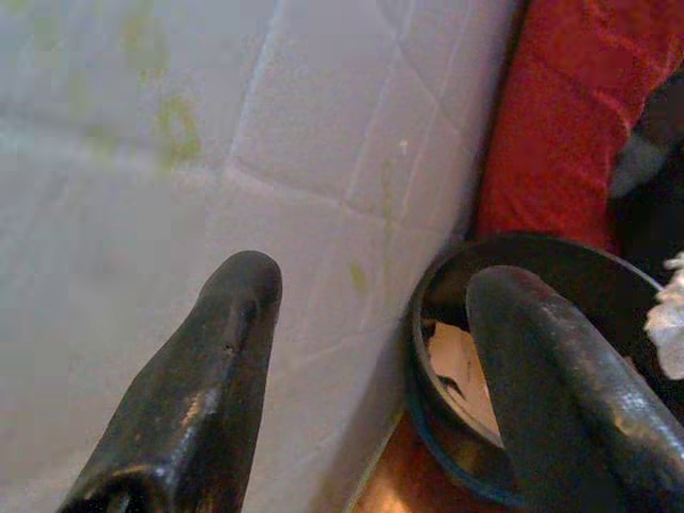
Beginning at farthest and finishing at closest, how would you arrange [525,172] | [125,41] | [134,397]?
[525,172], [125,41], [134,397]

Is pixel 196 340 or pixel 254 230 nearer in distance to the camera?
pixel 196 340

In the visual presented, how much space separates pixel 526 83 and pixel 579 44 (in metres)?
0.058

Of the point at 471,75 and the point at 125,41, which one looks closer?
the point at 125,41

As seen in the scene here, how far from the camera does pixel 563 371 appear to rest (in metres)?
0.064

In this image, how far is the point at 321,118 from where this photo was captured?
232mm

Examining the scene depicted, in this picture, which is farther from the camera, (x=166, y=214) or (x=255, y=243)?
(x=255, y=243)

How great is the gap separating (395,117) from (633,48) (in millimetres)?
250

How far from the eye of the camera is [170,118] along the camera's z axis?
0.506 ft

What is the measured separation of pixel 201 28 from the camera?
0.151 meters

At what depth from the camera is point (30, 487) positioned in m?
0.163

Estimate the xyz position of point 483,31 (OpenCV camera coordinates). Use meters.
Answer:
(0.127, -0.208, 0.389)

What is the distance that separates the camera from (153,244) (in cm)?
16.9

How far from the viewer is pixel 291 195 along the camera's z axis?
0.235 m

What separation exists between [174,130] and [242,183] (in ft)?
0.148

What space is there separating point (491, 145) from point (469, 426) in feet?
1.028

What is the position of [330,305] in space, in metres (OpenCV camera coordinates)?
(-0.010, 0.035, 0.333)

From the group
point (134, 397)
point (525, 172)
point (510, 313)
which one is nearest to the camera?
point (134, 397)

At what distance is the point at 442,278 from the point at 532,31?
285 mm

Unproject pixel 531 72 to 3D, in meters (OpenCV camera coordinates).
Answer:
(0.189, -0.189, 0.429)

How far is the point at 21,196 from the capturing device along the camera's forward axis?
0.123m

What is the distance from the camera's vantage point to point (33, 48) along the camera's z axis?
11.1cm

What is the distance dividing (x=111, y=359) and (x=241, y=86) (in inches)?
4.82
